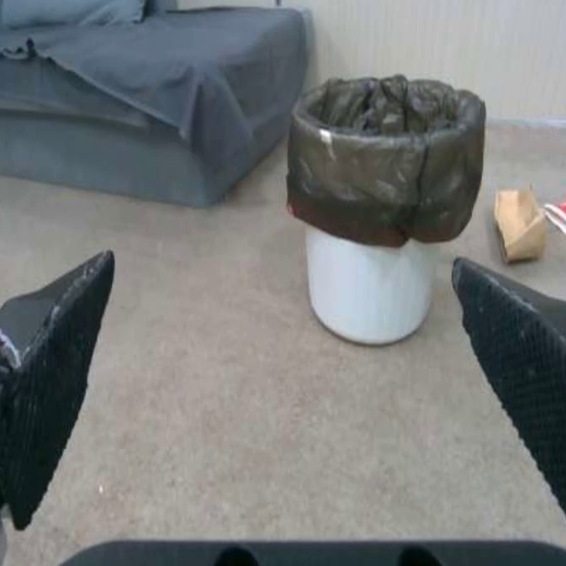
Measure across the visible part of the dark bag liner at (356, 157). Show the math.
Real size: about 25.2 cm
Endpoints: (289, 153), (482, 167)
Size in pixels = sqrt((482 - 289)^2 + (167 - 153)^2) = 194 px
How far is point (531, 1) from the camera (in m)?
1.23
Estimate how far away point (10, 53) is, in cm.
109.3
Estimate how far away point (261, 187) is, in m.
1.12
